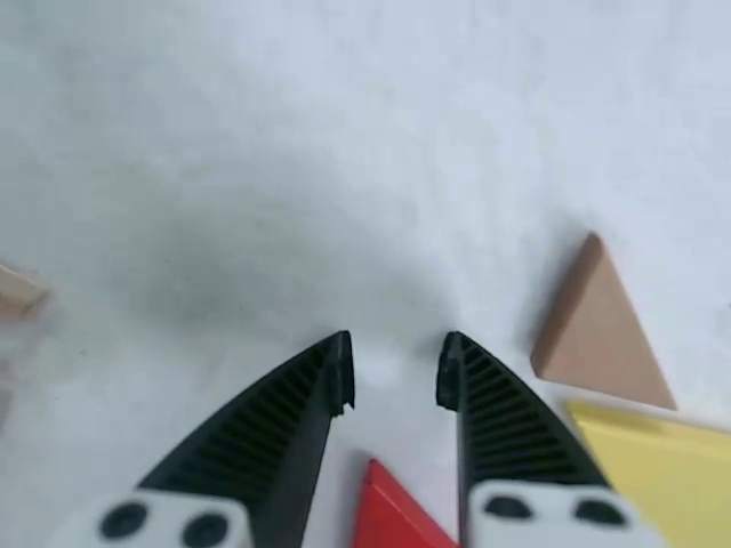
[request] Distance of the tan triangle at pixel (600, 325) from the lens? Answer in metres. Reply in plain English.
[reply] The camera is 0.108m from the tan triangle at pixel (600, 325).
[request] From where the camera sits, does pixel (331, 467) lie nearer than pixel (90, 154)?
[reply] Nope
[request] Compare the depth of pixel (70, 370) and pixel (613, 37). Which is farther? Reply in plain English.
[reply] It's pixel (70, 370).
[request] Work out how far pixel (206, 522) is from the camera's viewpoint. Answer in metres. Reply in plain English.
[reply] It's 0.072m away.
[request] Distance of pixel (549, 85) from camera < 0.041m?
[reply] Nope
